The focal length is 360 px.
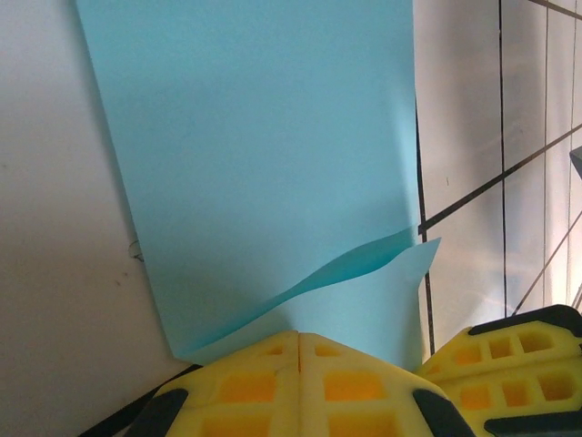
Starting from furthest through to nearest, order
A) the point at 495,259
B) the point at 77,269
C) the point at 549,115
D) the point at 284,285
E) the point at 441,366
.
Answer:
the point at 549,115 → the point at 495,259 → the point at 441,366 → the point at 284,285 → the point at 77,269

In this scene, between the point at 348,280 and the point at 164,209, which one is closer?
the point at 164,209

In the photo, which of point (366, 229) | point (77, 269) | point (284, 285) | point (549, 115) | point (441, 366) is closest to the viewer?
point (77, 269)

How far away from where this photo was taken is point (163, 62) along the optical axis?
68mm

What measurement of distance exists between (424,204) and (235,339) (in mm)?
97

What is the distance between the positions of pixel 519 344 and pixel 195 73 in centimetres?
14.0

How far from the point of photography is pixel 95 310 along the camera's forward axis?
63 millimetres

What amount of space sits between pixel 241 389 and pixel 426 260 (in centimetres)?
10.1

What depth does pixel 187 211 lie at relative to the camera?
0.243ft

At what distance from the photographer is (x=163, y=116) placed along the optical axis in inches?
2.72

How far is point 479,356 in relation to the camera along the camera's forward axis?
137mm

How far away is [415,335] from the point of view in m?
0.15

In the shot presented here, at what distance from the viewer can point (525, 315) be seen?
0.14 m

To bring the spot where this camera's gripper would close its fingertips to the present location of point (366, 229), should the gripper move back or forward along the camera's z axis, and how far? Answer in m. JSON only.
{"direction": "forward", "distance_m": 0.024}

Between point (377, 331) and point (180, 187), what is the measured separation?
89 mm

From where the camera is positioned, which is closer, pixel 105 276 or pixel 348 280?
pixel 105 276

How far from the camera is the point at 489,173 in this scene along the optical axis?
19.4 centimetres

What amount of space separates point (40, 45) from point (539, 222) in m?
0.32

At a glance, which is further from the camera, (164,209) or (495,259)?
(495,259)

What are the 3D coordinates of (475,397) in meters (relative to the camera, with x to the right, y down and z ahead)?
(0.065, 0.062, 0.124)

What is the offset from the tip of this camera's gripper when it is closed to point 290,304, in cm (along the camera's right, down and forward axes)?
(-0.1, -1.2, 0.3)

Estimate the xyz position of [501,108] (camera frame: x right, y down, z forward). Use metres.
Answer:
(0.119, -0.063, 0.200)

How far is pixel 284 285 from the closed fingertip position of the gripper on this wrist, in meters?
0.02

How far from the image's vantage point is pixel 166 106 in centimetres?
7.0

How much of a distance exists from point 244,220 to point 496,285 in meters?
0.19

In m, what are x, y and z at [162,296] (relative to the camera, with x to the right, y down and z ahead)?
(-0.025, 0.015, 0.072)

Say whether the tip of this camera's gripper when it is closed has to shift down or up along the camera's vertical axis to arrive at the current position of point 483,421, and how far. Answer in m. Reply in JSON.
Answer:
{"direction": "down", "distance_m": 0.030}
